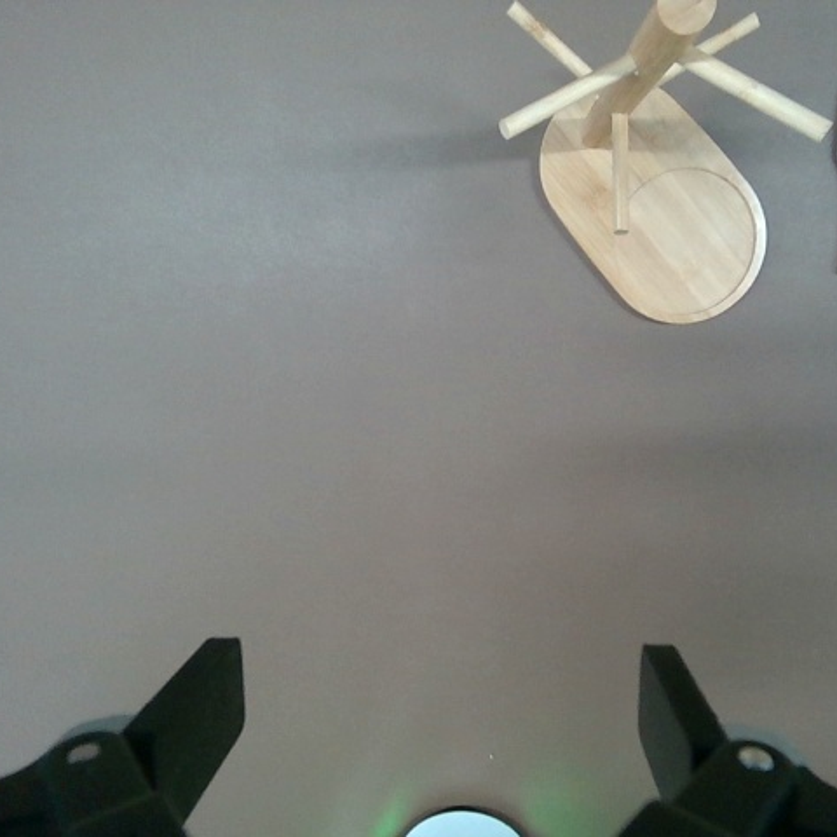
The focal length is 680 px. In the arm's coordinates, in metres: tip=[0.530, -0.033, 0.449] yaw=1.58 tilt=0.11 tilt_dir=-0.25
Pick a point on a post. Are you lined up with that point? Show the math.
Post: pixel (672, 27)
Going straight down, the gripper lands at: (487, 398)
Error right in the image ≈ 0.087 m
Error up in the image ≈ 0.199 m
Image right, in the arm's axes = (cos(yaw), sin(yaw)) = (cos(1.58), sin(1.58)) = (-0.009, 1.000)
Image up, in the arm's axes = (-sin(yaw), cos(yaw)) = (-1.000, -0.009)
Move = error right × image right + error up × image up = 0.087 × (-0.009, 1.000) + 0.199 × (-1.000, -0.009) = (-0.200, 0.085) m
New position = tip + move = (0.530, -0.033) + (-0.200, 0.085) = (0.330, 0.052) m
Distance to move = √((-0.200)² + 0.085²) = 0.217 m
Lined up (within 0.02 m)? 0.217 ≥ 0.02, so no
